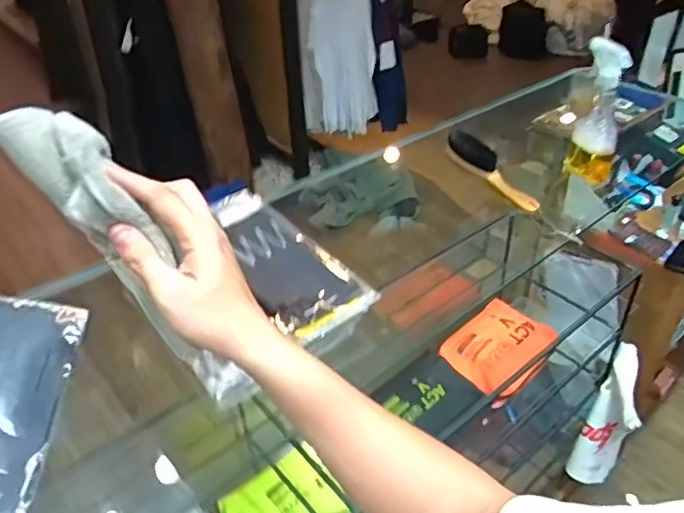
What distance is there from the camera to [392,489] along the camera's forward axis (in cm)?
42.5

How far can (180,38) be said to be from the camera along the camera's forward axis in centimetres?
239.4

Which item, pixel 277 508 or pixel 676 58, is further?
pixel 676 58

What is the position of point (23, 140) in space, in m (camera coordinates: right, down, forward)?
(-0.194, -0.071, 0.356)

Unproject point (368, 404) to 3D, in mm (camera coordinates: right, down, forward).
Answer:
(21, 116, 438)

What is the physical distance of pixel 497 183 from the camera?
901 mm

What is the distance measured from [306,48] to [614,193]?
1731 mm

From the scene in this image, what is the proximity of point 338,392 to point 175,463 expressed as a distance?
0.94 m

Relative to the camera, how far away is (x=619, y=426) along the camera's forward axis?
1.37 meters

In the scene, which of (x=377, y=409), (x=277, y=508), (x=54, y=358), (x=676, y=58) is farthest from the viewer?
(x=676, y=58)

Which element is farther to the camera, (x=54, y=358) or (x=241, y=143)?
(x=241, y=143)

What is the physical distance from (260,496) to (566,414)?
3.241 ft

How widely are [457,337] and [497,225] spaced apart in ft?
1.30

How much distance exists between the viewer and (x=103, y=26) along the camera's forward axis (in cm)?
250.3

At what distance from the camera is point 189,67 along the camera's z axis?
2.48 metres

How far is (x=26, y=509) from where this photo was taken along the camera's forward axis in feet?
1.58

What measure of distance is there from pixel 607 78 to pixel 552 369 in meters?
1.01

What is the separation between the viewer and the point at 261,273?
27.67 inches

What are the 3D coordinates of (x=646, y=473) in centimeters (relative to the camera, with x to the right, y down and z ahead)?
(93.4, 66.6, 166.6)

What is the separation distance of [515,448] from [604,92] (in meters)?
1.23

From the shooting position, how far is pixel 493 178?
905 millimetres

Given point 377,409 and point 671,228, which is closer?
point 377,409

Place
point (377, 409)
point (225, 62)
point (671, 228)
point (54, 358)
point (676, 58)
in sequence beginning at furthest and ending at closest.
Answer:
point (225, 62) > point (676, 58) > point (671, 228) > point (54, 358) > point (377, 409)
